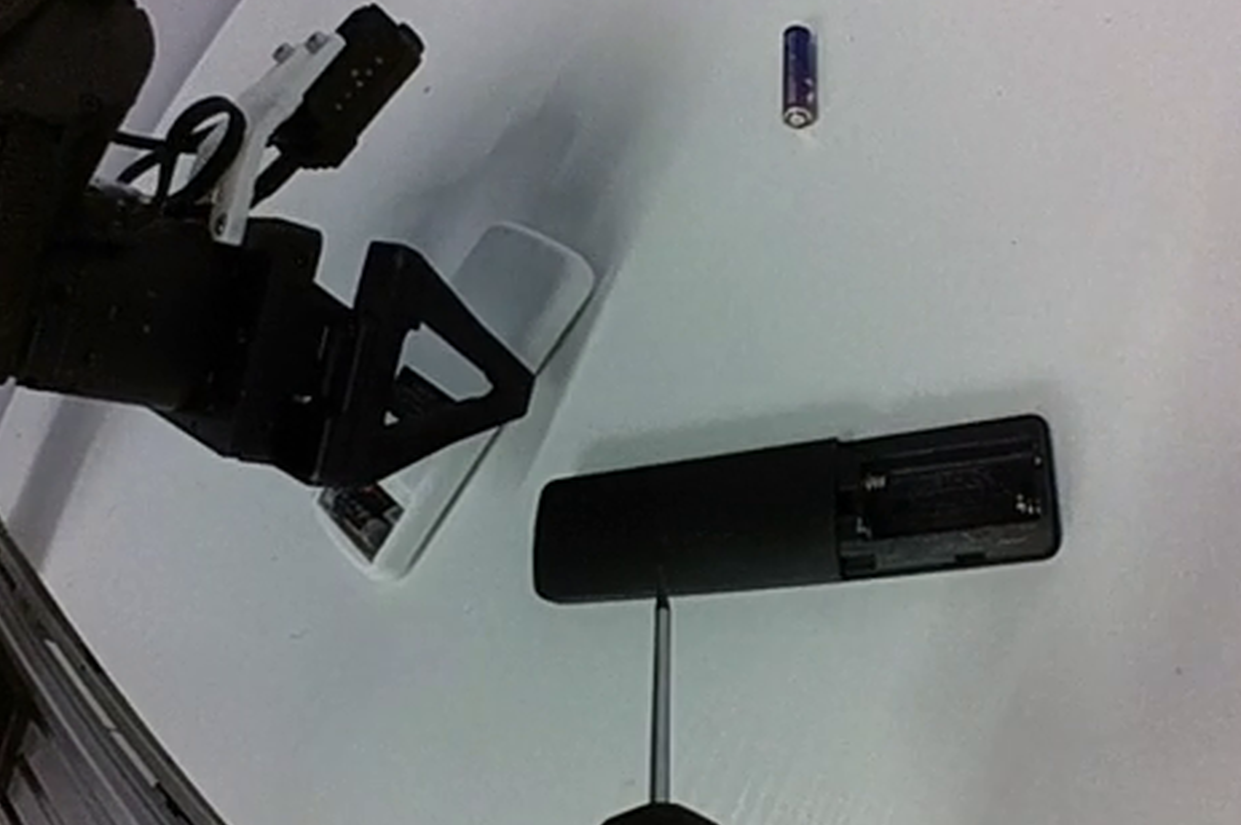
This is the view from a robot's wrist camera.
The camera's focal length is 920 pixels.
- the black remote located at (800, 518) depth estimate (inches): 9.3
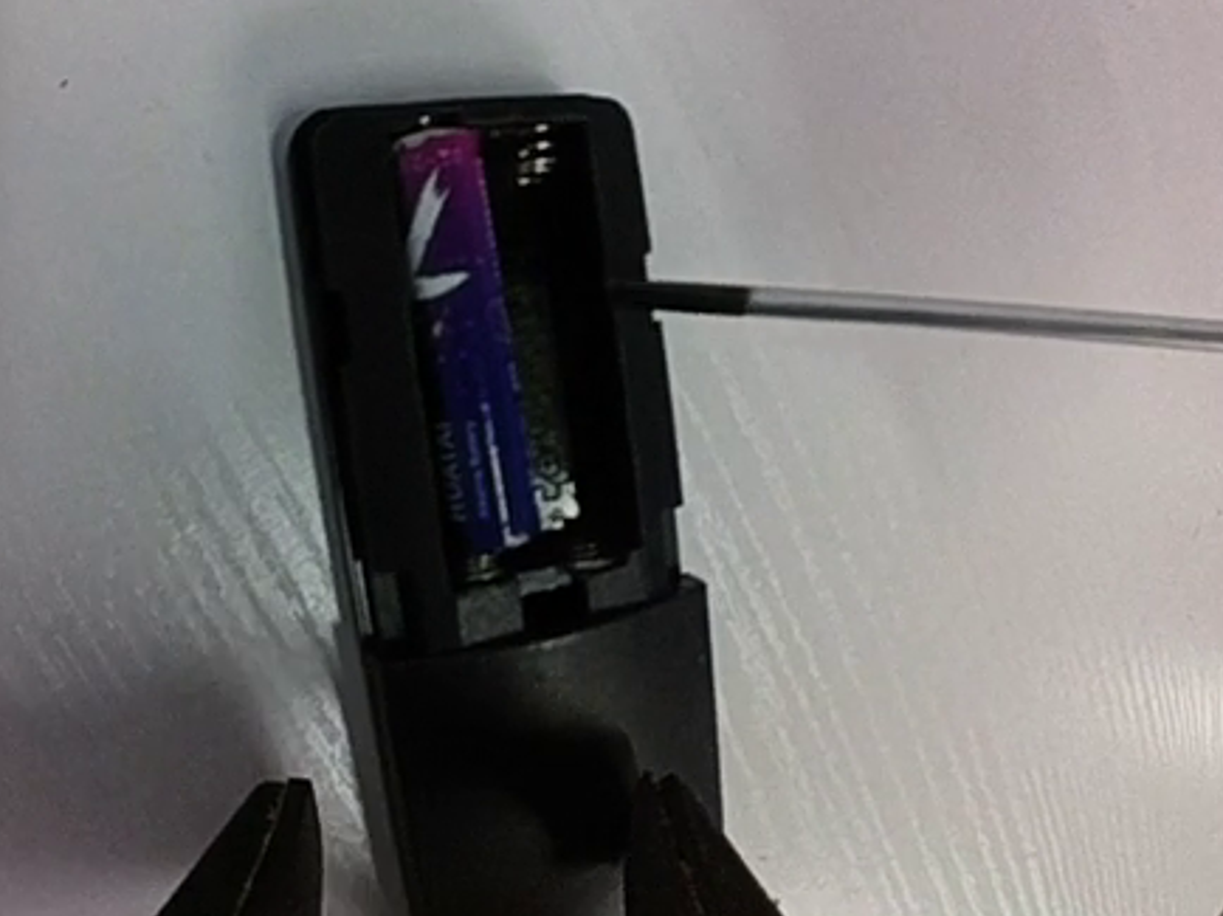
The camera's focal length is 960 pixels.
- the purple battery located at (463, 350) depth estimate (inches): 3.7
